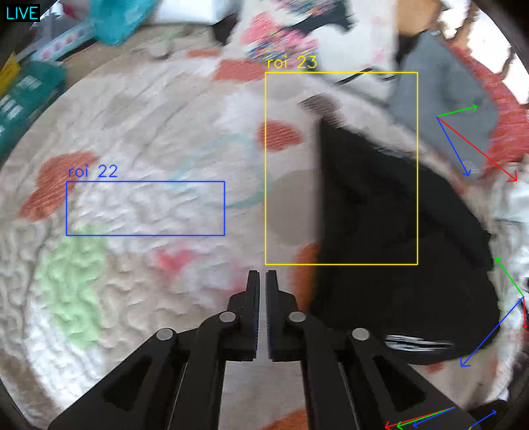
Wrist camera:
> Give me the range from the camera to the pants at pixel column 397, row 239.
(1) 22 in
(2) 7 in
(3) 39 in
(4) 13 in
2
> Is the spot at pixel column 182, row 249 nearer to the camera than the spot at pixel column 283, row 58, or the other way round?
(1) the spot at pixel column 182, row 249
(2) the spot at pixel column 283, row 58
1
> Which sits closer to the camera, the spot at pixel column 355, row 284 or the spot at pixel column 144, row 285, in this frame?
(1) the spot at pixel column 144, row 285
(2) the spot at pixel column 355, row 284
1
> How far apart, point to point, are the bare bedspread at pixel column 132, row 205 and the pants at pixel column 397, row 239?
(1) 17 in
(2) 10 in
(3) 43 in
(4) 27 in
2
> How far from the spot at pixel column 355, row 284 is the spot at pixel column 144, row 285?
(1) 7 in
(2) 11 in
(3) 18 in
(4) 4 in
1
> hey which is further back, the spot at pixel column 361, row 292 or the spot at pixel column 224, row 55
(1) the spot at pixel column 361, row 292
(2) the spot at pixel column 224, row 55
2
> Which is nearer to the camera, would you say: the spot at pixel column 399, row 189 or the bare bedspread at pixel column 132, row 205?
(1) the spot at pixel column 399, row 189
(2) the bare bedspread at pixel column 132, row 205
2
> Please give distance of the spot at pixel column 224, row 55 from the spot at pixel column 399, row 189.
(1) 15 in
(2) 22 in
1
